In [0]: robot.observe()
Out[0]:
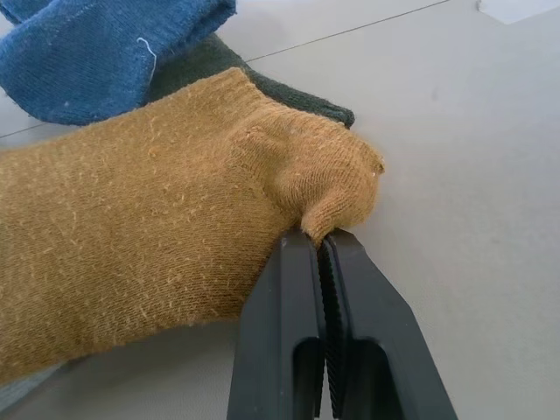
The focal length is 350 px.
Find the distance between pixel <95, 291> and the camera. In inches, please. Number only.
3
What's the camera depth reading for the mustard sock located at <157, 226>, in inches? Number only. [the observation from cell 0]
4
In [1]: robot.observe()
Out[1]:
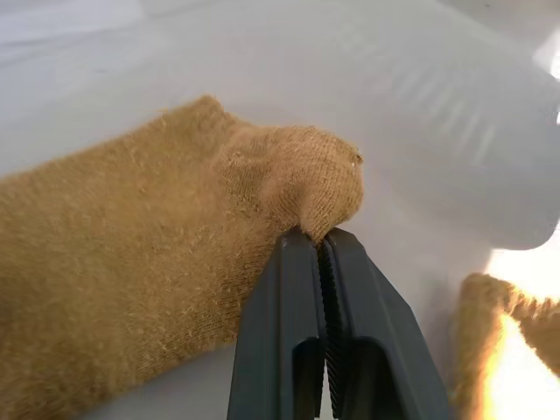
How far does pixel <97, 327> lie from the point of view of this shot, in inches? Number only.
3
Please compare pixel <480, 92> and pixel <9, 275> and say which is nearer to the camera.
pixel <9, 275>
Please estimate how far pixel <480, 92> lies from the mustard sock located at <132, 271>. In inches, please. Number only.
8
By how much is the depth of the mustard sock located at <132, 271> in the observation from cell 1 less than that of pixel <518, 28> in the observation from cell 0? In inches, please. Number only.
2
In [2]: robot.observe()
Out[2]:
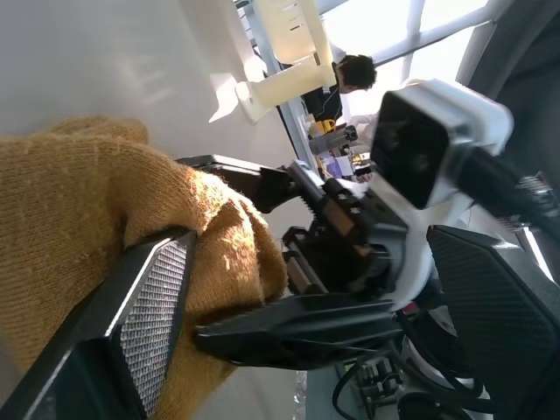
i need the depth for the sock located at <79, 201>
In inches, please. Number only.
3
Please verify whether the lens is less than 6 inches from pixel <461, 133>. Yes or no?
yes
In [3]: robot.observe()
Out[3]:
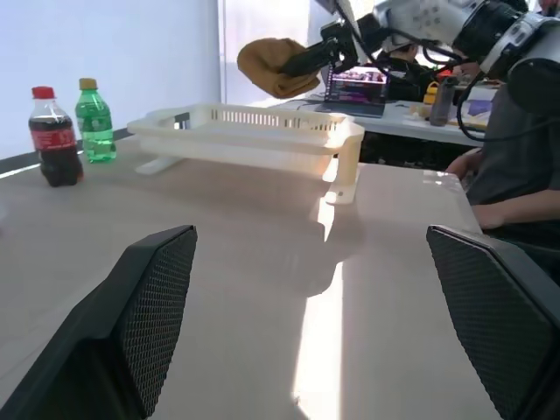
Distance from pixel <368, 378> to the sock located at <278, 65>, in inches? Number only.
16
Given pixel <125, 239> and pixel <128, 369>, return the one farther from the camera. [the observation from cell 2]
pixel <125, 239>
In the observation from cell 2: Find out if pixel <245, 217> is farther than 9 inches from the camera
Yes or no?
no
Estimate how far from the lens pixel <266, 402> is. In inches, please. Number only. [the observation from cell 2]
7
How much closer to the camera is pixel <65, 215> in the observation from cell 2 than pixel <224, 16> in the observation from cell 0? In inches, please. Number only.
2
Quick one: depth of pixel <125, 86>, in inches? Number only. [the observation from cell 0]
5
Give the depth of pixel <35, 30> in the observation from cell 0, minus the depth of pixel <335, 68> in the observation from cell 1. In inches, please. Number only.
-2
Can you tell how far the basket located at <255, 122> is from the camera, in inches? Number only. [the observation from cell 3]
29
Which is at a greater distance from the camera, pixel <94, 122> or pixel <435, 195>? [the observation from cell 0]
pixel <94, 122>
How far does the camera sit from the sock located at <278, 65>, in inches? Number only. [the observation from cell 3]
18
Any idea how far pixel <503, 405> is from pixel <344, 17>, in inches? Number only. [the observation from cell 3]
17
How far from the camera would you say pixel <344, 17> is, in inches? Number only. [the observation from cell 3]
16
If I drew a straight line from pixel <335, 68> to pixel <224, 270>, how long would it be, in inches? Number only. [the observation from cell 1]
5
